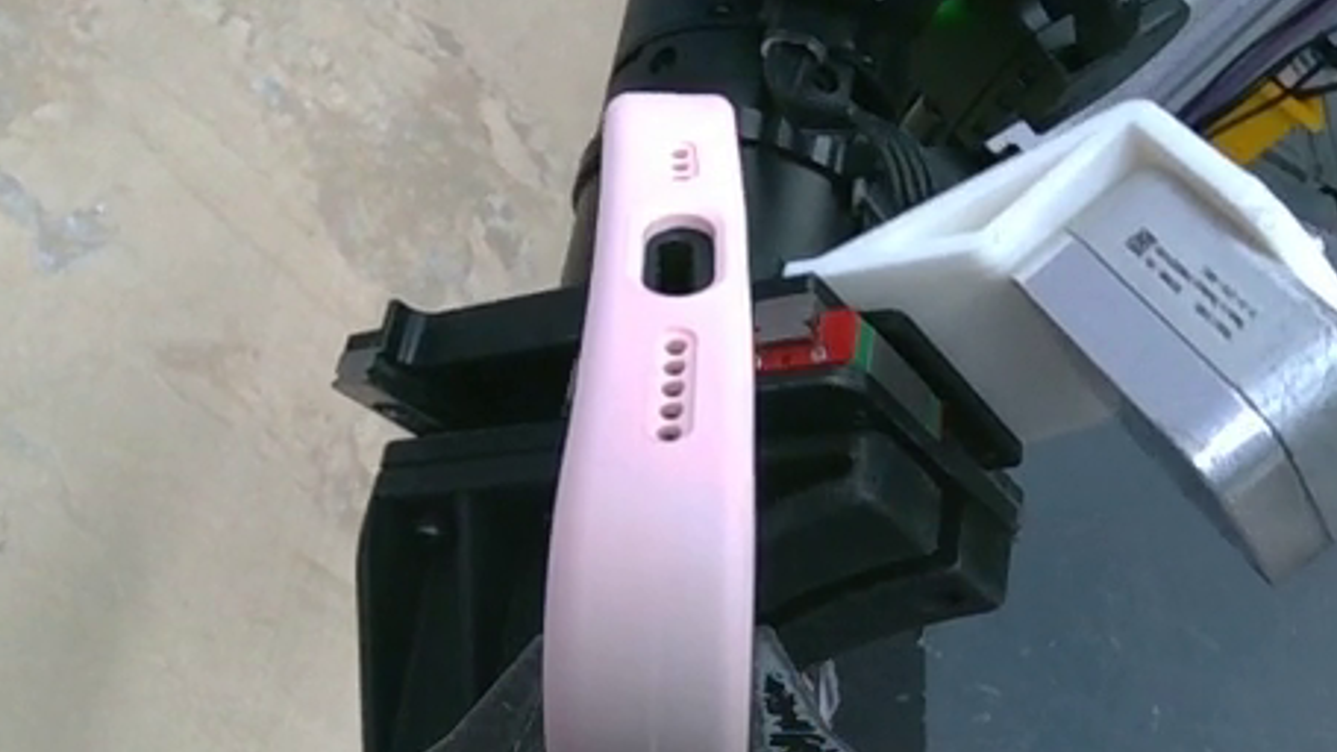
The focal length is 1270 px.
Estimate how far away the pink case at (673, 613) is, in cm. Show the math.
True size ≈ 1.3 cm
Opposite edges: (548, 610), (750, 615)
Size in pixels = √((750 - 548)² + (615 - 610)²) = 202 px
Depth = focal length × true size / size in pixels = 1270 × 1.3 / 202 = 8.2 cm
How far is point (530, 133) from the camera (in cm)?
57.9
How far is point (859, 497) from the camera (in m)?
0.169
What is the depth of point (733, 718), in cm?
7.9
